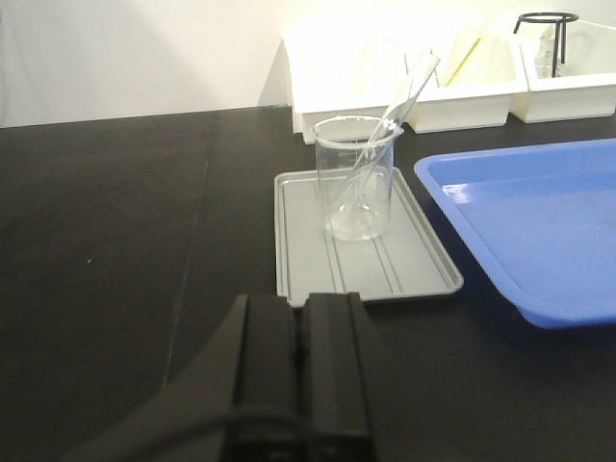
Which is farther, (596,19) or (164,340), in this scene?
(596,19)

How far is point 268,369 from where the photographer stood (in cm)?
8.8

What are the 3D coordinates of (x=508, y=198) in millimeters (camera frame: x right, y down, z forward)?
(222, -12, 487)

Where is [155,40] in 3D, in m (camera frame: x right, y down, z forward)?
(-0.219, -0.274, 0.773)

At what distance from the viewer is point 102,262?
0.444 metres

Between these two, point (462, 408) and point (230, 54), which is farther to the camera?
point (230, 54)

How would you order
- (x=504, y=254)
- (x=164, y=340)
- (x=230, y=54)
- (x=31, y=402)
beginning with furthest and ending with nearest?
(x=230, y=54)
(x=504, y=254)
(x=164, y=340)
(x=31, y=402)

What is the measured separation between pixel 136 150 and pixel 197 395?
65.7 centimetres

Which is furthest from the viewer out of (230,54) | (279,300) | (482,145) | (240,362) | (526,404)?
(230,54)

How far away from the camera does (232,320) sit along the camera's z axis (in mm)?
102

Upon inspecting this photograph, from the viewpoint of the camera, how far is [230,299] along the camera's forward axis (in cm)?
38.3

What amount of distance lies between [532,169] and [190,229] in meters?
0.369

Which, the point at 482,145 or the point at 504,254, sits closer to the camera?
the point at 504,254

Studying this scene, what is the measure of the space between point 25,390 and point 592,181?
0.547m

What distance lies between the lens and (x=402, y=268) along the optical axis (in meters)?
0.398

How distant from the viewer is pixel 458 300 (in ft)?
1.185

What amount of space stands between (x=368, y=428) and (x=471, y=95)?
619 mm

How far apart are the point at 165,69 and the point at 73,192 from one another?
30.5cm

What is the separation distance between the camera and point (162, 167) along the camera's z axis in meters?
0.630

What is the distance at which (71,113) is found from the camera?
0.819 m

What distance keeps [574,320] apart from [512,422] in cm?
7.7

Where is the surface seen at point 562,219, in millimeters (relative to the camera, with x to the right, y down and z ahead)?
(254, 9, 447)

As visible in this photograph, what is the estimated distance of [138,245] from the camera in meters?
0.465
